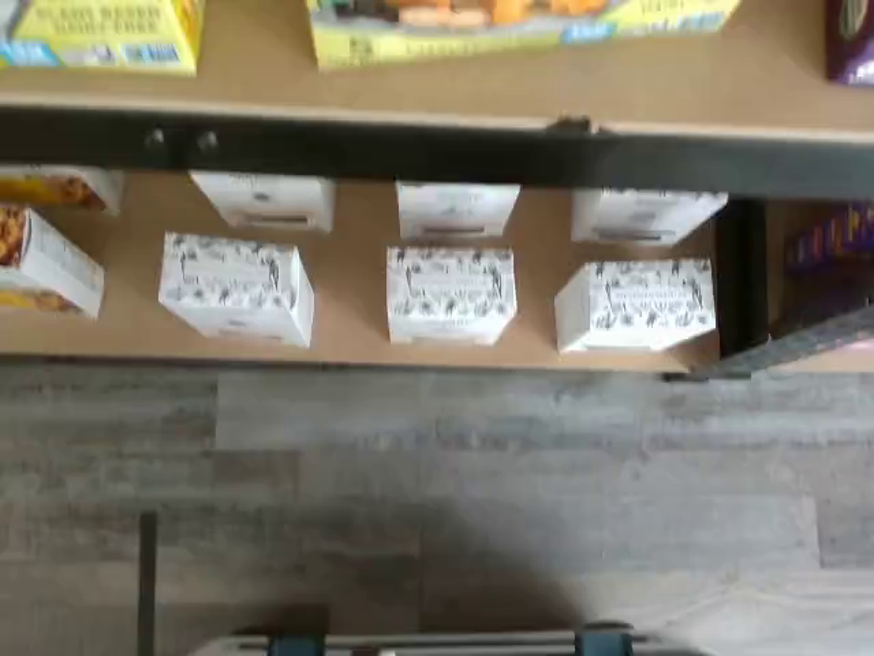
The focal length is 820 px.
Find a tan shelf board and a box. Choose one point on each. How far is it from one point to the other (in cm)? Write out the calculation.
Tan shelf board: at (344, 260), depth: about 96.6 cm
Box: at (451, 294), depth: about 77.3 cm
Offset across the image: about 13.5 cm
Depth offset = 96.6 - 77.3 = 19.3 cm
Straight-line distance = sqrt(offset across the image^2 + depth offset^2) = sqrt(13.5^2 + 19.3^2) = 23.6 cm
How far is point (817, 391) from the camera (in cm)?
103.9
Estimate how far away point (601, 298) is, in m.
0.78
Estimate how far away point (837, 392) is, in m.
1.04
